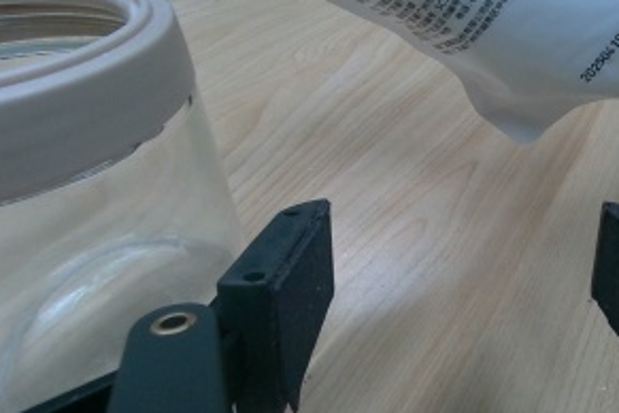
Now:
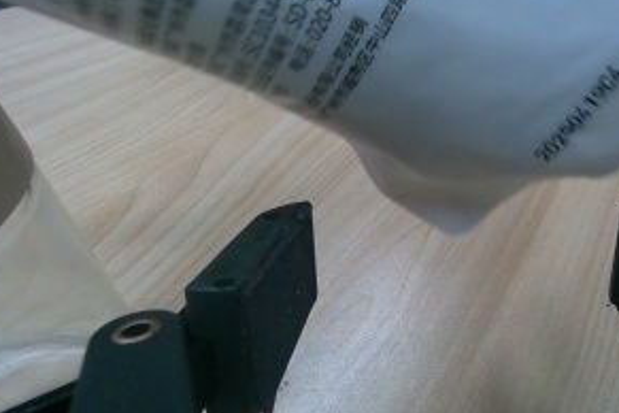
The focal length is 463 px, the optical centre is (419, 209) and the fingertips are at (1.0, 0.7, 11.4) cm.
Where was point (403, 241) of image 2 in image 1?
[449, 178]
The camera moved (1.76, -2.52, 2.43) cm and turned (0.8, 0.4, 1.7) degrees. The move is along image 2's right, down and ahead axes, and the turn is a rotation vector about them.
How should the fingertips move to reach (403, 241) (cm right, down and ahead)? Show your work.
Same point in image 1: (449, 178)
Lens distortion: small
With the camera's turn undone = (449, 178) rotated by (-0.8, -0.4, -1.7) degrees = (445, 184)
Parallax in y = 184 − 241 = -57 px
Pixels from centre = 184 − 209 = -25 px
Depth = (focal length × move down − pixels from centre × move ahead) ÷ parallax = (463 × (-2.52) − (-25) × 2.43) ÷ (-57) = (-1166.76 − (-60.75)) ÷ (-57) = -1106.01 ÷ (-57) = 19.4 cm
Right of the camera = (x − centre x) × depth ÷ focal length = (403 − 419) × 19.4 ÷ 463 = -0.7 cm
Down from the camera = (y − centre y) × depth ÷ focal length = (241 − 209) × 19.4 ÷ 463 = 1.3 cm
Offset = (right, down, depth) − fingertips = (-0.7, 1.3, 19.4) − (1.0, 0.7, 11.4) = (-1.7, 0.6, 8.0) cm
Is that point where the fingertips would close? no
